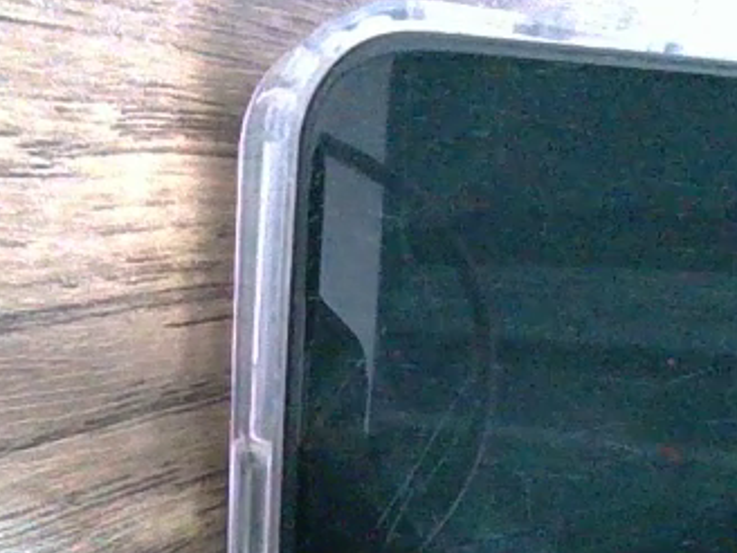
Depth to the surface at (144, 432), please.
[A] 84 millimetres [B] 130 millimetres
[A]
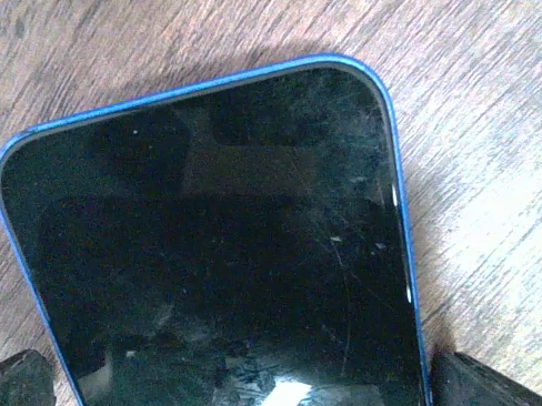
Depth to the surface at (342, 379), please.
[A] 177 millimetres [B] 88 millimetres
[B]
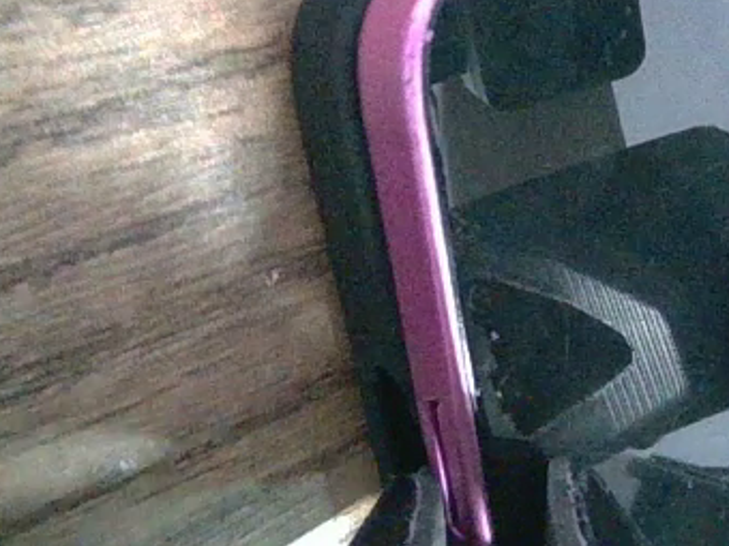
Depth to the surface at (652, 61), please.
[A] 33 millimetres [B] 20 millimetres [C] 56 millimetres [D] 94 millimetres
[D]
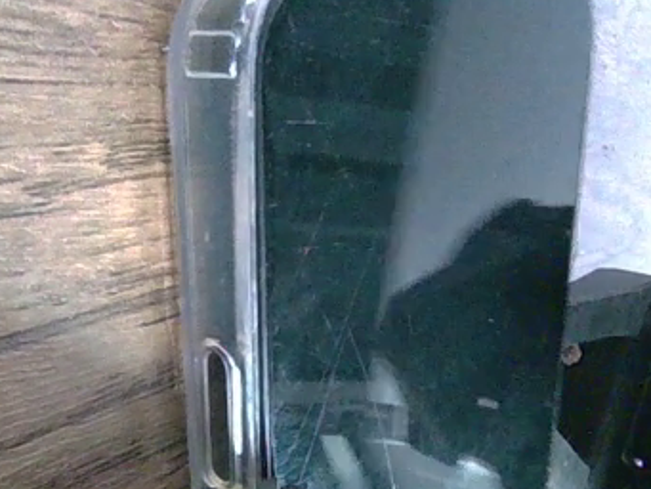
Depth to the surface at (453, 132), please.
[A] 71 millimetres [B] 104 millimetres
[B]
